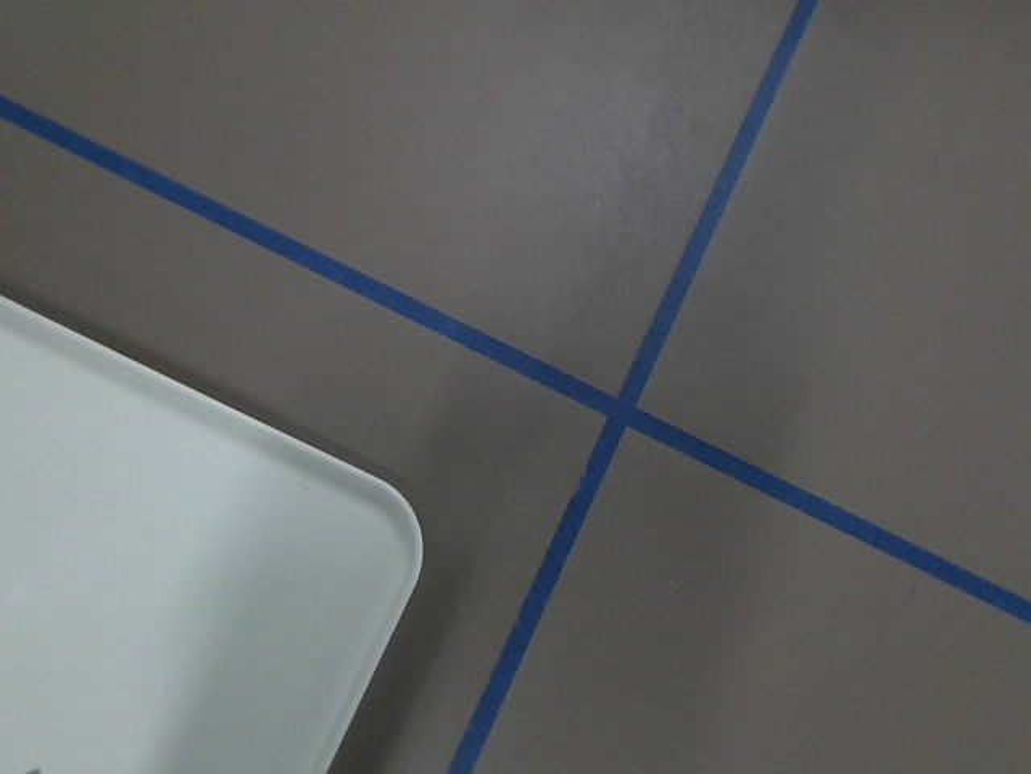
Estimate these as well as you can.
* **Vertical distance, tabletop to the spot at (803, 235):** 0 centimetres
